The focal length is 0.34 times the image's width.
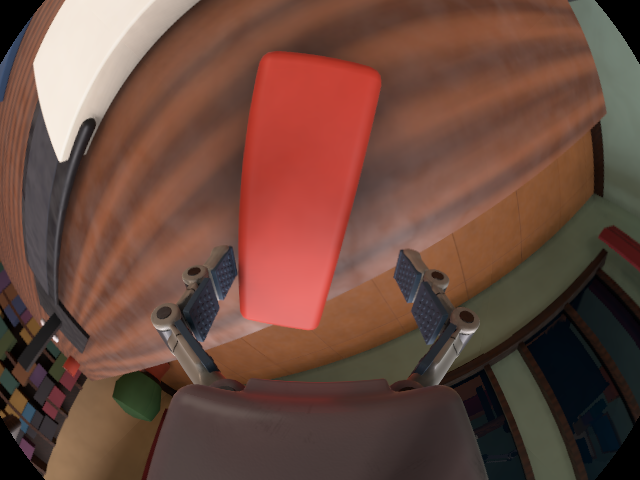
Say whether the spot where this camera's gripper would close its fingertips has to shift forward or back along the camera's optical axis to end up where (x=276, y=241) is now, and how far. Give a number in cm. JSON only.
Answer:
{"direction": "back", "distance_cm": 2.4}

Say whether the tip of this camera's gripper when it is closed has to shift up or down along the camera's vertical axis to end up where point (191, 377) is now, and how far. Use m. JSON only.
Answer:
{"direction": "down", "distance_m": 0.036}

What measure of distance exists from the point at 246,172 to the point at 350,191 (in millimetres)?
51

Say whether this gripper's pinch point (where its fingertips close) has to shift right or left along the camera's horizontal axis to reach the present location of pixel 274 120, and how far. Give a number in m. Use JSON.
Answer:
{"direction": "left", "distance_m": 0.018}

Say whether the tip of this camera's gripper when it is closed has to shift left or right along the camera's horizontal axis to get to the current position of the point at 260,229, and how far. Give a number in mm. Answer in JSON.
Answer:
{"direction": "left", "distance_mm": 29}

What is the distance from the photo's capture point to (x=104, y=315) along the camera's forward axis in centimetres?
24.6

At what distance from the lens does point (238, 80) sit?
11.5 cm

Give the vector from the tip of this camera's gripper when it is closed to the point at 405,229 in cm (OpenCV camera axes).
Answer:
(7.0, -2.2, 2.6)

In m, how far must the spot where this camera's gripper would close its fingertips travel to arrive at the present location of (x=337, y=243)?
0.03

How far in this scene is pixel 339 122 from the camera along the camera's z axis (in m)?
0.09

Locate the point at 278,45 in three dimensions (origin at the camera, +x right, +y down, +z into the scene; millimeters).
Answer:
(-28, -130, 104)

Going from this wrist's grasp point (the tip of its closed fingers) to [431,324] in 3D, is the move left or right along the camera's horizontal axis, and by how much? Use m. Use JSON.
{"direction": "right", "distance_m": 0.056}

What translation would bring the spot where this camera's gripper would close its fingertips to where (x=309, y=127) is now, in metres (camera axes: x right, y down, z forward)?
(-0.002, -0.064, -0.050)

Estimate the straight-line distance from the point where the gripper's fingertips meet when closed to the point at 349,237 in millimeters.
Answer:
43

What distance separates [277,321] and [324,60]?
156 millimetres

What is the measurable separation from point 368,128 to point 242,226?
0.08 metres

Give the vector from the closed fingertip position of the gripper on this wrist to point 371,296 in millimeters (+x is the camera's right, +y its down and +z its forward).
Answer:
(292, 303, 1045)

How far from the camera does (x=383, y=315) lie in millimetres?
1259

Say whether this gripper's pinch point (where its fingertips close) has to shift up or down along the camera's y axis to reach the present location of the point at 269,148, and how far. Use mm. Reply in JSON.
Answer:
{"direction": "up", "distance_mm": 56}

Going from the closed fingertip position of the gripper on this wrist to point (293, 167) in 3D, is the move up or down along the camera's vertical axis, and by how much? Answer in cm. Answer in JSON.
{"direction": "up", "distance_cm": 4.8}
